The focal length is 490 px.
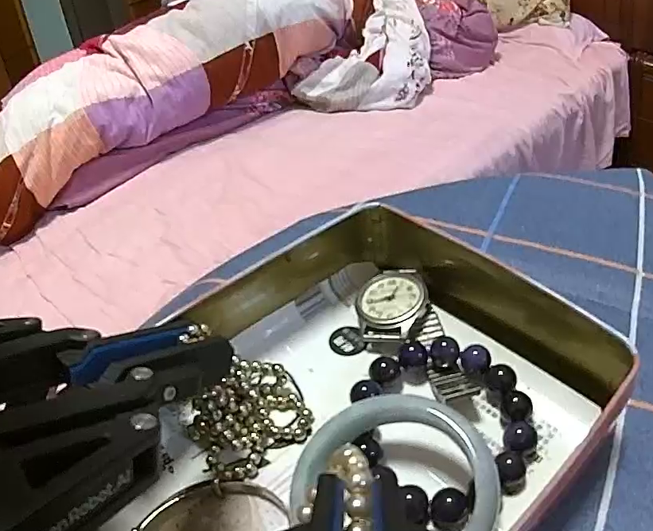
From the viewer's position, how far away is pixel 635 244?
25.1cm

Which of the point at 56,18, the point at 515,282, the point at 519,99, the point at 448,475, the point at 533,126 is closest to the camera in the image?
the point at 448,475

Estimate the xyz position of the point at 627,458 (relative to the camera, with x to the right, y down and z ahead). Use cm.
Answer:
(12.3, 7.3, 15.8)

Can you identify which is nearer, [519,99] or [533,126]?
[533,126]

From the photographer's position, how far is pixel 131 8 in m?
2.405

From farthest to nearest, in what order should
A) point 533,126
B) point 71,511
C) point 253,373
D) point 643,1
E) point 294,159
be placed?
point 643,1 → point 533,126 → point 294,159 → point 253,373 → point 71,511

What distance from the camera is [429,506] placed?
0.152m

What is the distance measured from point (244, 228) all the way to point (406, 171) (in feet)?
0.801

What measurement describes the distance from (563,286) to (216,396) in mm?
182

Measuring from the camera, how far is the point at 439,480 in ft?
0.537

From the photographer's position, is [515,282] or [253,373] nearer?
[515,282]

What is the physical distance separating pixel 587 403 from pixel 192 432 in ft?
0.543

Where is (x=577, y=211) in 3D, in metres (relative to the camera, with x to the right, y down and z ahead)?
(0.158, -0.041, 0.283)

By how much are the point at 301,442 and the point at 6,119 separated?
2.904ft

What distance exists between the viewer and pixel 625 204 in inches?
11.11

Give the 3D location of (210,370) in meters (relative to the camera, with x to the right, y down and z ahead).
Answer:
(-0.042, 0.037, 0.171)

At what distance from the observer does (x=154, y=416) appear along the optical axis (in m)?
0.118

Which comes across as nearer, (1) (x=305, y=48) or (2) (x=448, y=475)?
(2) (x=448, y=475)

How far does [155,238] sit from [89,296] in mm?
124

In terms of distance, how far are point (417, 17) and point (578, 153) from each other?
1.572 ft

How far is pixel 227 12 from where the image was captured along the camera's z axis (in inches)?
32.60

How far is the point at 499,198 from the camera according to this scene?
30.5 centimetres

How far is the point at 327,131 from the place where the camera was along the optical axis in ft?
2.780
